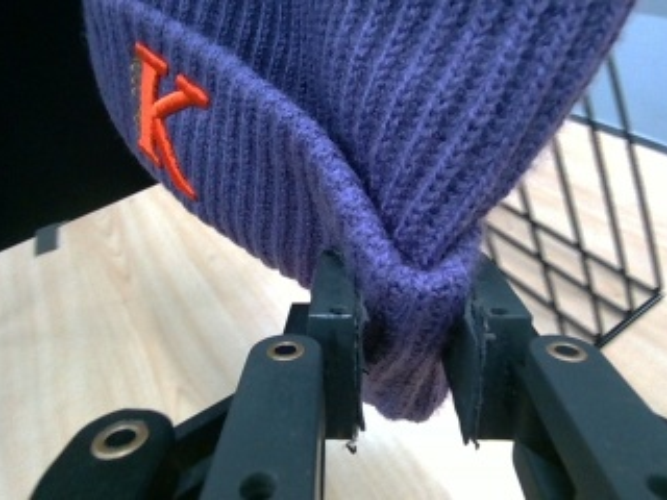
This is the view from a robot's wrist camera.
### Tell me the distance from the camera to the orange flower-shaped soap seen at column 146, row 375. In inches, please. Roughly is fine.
orange flower-shaped soap not found

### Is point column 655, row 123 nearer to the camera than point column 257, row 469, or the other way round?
point column 257, row 469

